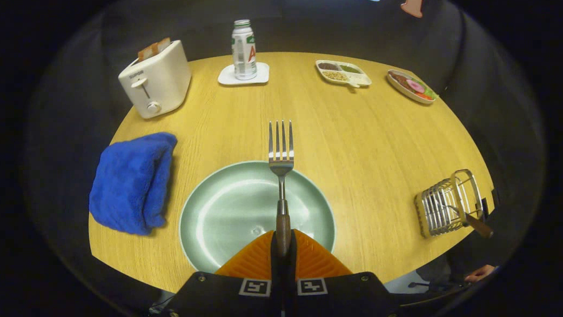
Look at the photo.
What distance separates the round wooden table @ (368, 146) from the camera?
31 cm
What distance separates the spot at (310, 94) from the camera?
39 cm
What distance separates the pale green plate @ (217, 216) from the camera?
21 cm
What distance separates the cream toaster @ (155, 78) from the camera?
23 cm
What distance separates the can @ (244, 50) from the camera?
32 cm
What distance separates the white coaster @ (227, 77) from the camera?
41 cm
